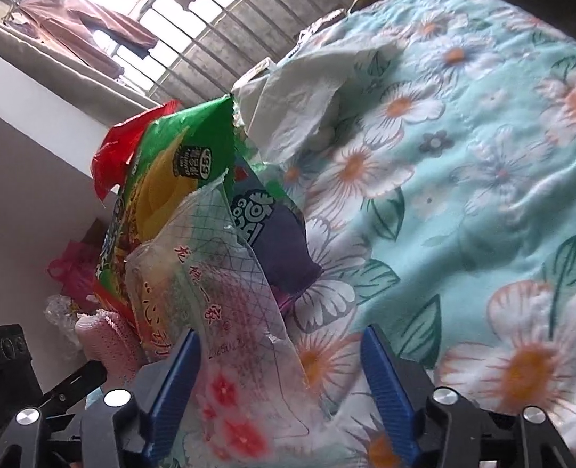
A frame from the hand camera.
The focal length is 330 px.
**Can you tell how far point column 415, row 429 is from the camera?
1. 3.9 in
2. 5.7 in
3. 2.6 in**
3

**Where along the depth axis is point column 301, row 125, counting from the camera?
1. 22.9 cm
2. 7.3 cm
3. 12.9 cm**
1

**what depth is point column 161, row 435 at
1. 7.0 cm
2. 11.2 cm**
1

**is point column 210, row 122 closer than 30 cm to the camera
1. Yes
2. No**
1

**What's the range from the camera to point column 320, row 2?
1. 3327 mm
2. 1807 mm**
2

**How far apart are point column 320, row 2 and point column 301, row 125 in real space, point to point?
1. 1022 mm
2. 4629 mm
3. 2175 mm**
3

